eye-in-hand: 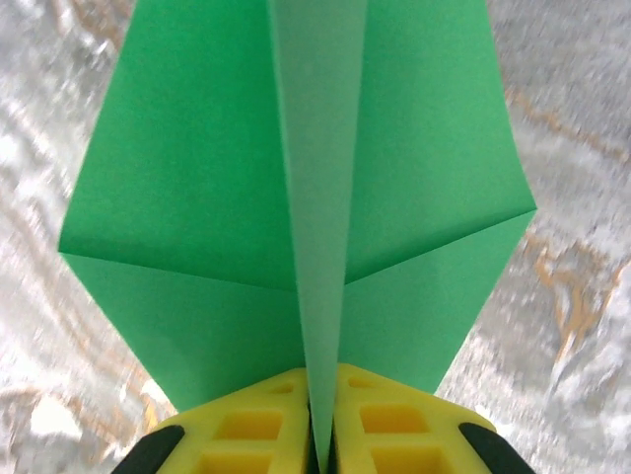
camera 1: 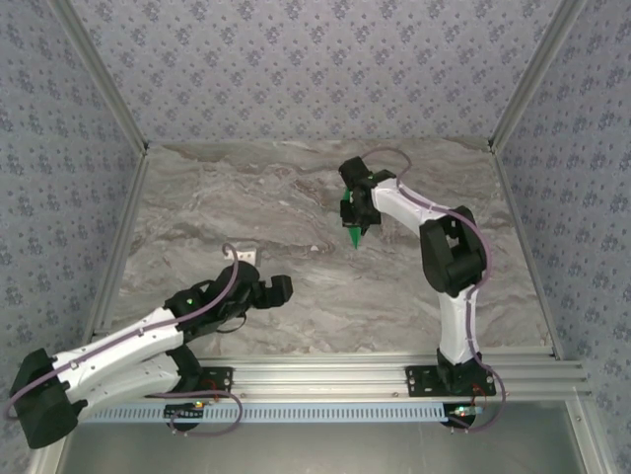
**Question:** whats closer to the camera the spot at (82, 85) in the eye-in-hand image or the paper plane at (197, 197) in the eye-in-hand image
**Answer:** the paper plane at (197, 197) in the eye-in-hand image

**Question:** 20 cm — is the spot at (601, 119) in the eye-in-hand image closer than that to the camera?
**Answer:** yes

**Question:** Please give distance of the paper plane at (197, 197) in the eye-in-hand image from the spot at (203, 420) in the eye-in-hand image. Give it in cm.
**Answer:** ~4.3 cm

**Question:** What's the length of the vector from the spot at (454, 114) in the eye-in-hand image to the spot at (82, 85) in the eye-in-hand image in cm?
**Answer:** ~11.8 cm

